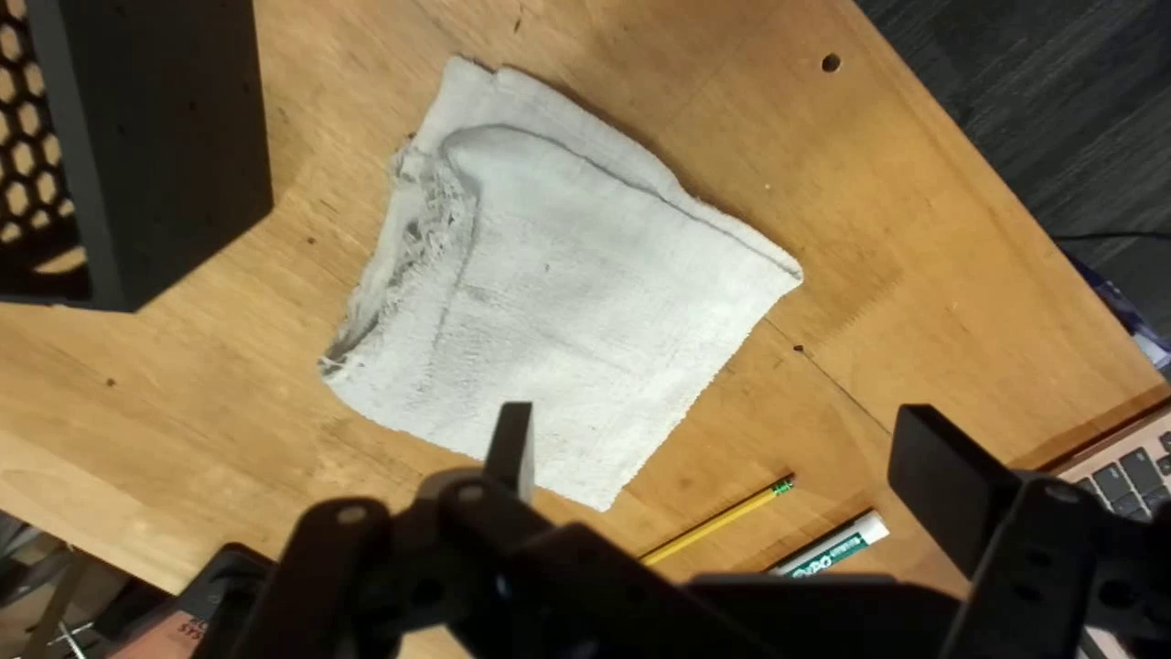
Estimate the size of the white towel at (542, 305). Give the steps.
True span ≈ 21.5 cm
Edges: (389, 208), (693, 402)
Span in pixels = sqrt((693 - 389)^2 + (402 - 208)^2) = 361 px
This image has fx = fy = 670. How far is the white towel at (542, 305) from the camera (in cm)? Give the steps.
Depth = focal length * true span / span in pixels = 670 * 21.5 / 361 = 39.9 cm
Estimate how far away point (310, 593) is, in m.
0.090
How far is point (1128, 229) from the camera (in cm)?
130.2
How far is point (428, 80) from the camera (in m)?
0.343
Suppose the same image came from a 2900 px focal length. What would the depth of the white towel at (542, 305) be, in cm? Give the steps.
Depth = focal length * true span / span in pixels = 2900 * 21.5 / 361 = 172.7 cm
